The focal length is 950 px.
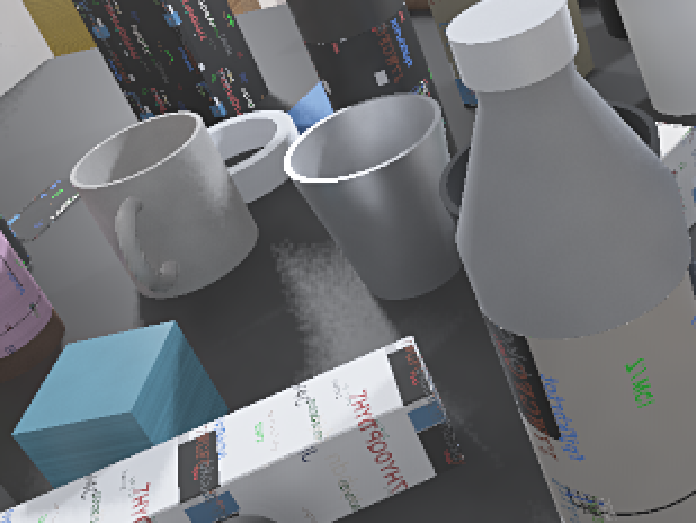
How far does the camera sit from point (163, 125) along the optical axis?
23.92 inches

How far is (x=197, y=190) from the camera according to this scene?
558 mm

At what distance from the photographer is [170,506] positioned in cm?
36.8

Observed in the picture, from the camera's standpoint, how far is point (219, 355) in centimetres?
51.4

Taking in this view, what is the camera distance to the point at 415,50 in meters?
0.52

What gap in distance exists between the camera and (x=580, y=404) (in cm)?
25.6

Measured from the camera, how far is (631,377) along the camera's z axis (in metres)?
0.25
